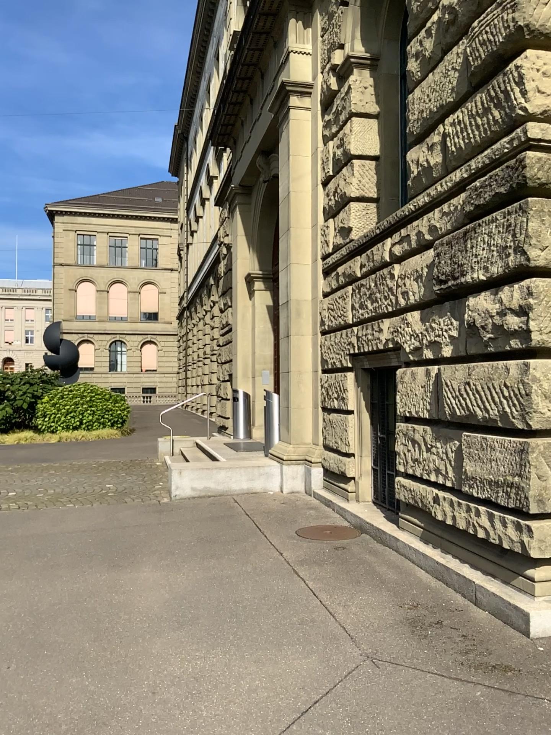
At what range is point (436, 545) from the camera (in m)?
4.87

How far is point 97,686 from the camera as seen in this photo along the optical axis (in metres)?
3.05

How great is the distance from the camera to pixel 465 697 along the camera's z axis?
2975 mm

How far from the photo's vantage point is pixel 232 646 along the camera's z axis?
351 centimetres

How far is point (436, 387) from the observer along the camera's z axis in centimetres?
491

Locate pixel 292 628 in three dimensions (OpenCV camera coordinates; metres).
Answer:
(0.11, 1.64, 3.73)

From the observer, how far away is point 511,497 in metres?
3.97

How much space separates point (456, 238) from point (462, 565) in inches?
95.5

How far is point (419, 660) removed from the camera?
3.35 meters

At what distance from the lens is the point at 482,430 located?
4.27m

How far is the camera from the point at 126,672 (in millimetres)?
3197

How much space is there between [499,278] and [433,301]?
867 mm

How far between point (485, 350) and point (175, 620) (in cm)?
273

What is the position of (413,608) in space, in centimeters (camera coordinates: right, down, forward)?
(90, 162, 399)

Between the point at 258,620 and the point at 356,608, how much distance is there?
2.14ft

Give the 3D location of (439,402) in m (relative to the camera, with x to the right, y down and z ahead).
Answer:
(1.31, 0.34, 4.87)
